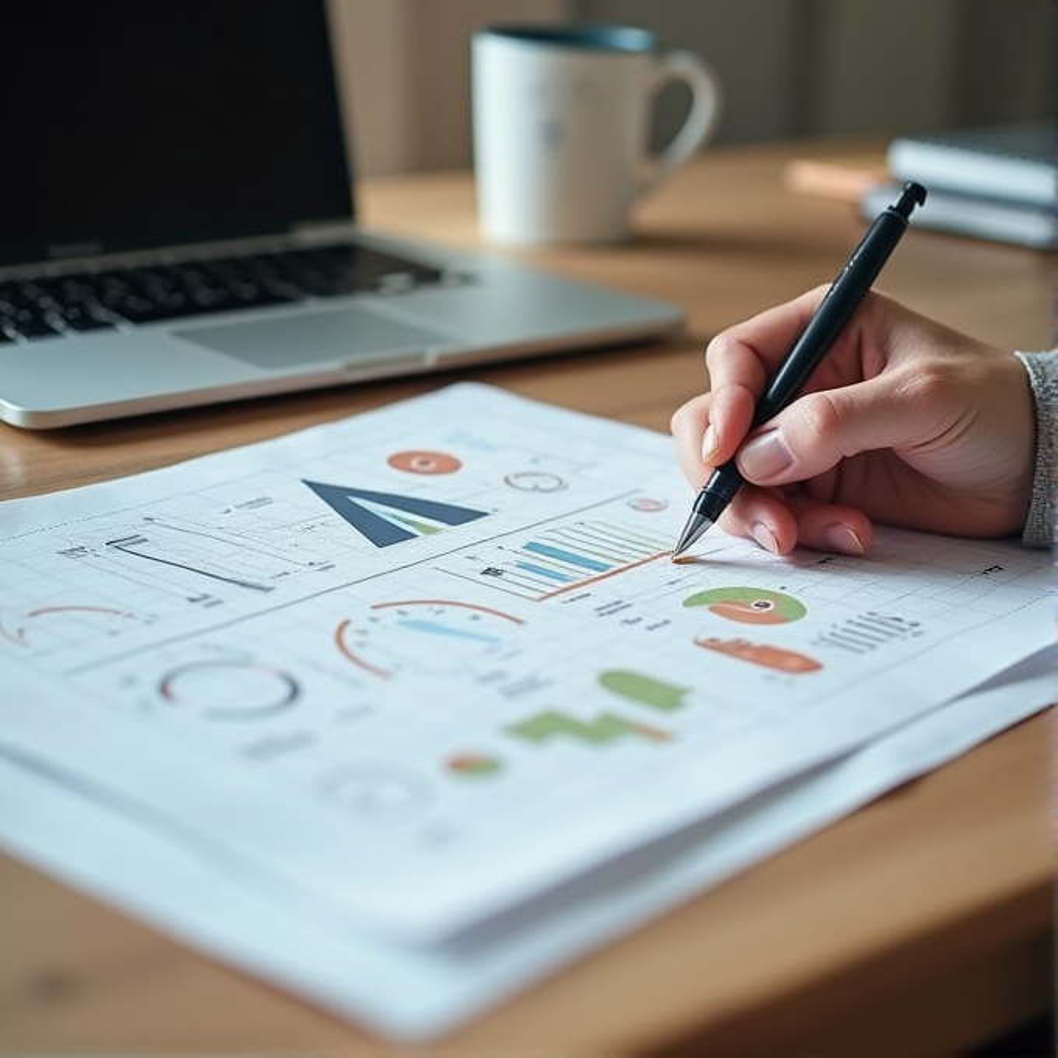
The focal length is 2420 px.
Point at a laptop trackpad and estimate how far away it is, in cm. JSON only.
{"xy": [316, 338], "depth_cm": 86.3}
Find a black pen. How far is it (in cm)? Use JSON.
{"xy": [809, 349], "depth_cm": 74.2}
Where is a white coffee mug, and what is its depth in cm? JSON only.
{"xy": [574, 128], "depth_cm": 106.4}
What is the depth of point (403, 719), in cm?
60.2
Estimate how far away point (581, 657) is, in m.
0.634
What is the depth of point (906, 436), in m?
0.717
